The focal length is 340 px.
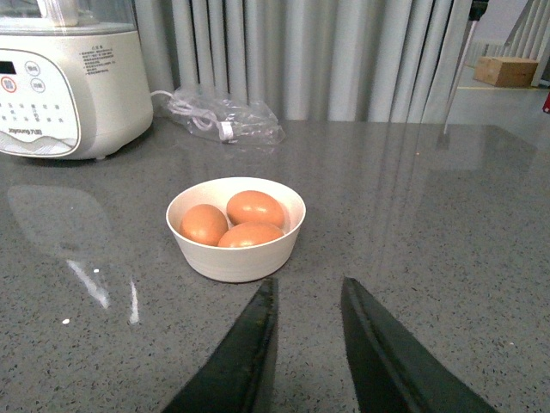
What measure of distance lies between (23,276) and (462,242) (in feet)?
1.333

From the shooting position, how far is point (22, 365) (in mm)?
218

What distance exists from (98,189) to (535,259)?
1.590 feet

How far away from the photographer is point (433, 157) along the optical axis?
53.5 centimetres

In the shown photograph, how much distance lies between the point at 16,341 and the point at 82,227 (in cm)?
14.2

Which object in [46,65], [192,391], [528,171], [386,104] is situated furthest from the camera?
[386,104]

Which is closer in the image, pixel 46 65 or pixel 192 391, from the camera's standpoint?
pixel 192 391

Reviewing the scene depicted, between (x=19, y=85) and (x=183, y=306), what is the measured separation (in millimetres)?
364

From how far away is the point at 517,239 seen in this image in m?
0.345

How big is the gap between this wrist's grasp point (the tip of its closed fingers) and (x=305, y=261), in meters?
0.212

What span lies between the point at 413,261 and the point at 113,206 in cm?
32.7

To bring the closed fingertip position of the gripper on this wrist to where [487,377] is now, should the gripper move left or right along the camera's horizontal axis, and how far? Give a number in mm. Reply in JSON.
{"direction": "right", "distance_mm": 127}

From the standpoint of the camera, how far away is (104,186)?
17.08 inches

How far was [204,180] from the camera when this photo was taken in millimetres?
456

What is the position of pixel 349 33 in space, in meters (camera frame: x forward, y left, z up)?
(0.625, -0.135, 0.325)

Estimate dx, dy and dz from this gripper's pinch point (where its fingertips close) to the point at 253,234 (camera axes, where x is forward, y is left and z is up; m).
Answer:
(0.172, 0.026, 0.004)

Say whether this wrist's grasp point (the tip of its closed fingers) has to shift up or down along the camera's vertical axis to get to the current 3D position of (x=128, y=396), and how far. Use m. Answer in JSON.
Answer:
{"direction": "down", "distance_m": 0.088}

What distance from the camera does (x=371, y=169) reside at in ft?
1.618

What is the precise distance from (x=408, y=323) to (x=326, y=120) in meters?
0.564

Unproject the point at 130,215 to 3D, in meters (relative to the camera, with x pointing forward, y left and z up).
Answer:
(0.376, 0.160, -0.005)

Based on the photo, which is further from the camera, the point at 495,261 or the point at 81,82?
the point at 81,82

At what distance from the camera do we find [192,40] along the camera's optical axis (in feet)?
2.107

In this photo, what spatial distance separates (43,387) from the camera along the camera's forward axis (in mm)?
206

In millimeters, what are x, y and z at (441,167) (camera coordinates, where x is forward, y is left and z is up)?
(502, -244, 64)

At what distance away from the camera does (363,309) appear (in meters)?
0.083

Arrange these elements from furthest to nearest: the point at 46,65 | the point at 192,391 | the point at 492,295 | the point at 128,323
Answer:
the point at 46,65 > the point at 492,295 > the point at 128,323 > the point at 192,391

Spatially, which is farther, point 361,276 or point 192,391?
point 361,276
